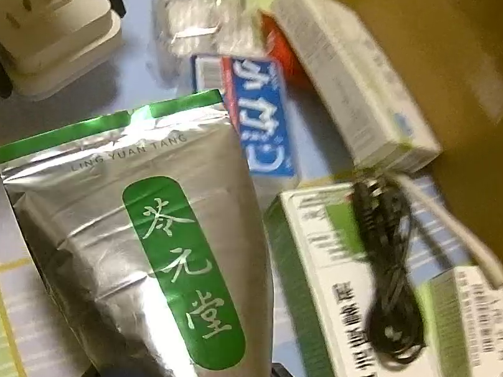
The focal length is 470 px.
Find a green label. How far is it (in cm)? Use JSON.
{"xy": [158, 263], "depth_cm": 10.4}
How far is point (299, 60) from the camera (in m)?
0.24
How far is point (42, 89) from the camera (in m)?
0.18
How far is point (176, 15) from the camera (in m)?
0.24
